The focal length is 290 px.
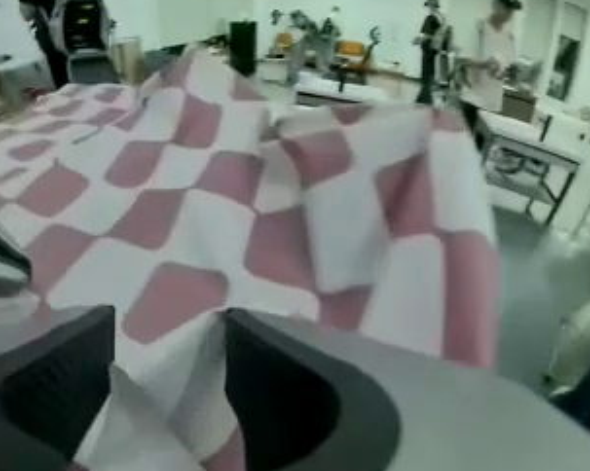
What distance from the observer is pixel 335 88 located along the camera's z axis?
1930mm

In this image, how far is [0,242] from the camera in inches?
6.25

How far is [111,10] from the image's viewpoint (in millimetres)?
2022

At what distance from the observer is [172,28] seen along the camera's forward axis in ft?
10.531

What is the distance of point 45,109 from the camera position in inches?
17.49

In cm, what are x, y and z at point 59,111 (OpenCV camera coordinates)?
(-48.8, -25.5, 44.7)

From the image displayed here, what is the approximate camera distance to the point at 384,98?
6.402 feet

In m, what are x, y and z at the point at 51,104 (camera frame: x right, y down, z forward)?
(-0.541, -0.292, 0.465)

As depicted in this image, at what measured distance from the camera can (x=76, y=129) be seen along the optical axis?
0.400 m

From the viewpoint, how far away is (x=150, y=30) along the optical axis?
8.815ft

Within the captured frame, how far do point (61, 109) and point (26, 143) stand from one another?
163 mm

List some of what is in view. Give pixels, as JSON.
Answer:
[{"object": "cloth", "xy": [234, 201]}]
